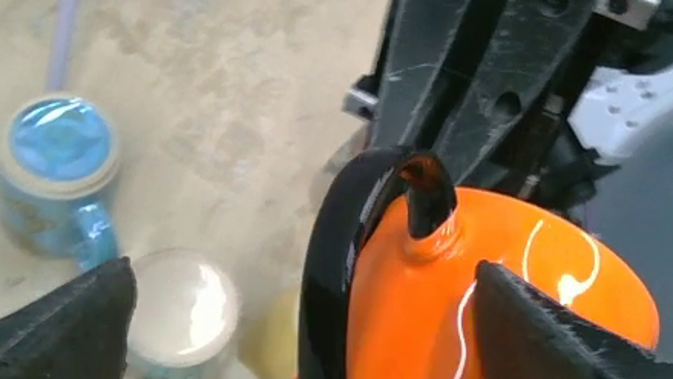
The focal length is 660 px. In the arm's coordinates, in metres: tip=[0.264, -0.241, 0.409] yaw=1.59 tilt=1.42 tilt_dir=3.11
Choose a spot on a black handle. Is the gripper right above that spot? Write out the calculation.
Black handle: at (339, 229)
Going straight down, the gripper lands at: (302, 273)
Error right in the image ≈ -0.005 m, after correcting for the viewing angle (in raw pixels, the point is right of the landing spot)
Error up in the image ≈ -0.009 m, after correcting for the viewing angle (in raw pixels, the point is above the landing spot)
Image right, in the arm's axes = (cos(yaw), sin(yaw)) = (cos(1.59), sin(1.59)) = (-0.019, 1.000)
Image up, in the arm's axes = (-sin(yaw), cos(yaw)) = (-1.000, -0.019)
Move = error right · image right + error up · image up = -0.005 · (-0.019, 1.000) + (-0.009) · (-1.000, -0.019) = (0.009, -0.005) m
Goal = tip + move = (0.264, -0.241) + (0.009, -0.005) = (0.273, -0.246) m
Length of the move = √(0.009² + (-0.005)²) = 0.010 m
Lined up (within 0.02 m)? 0.010 < 0.02, so yes
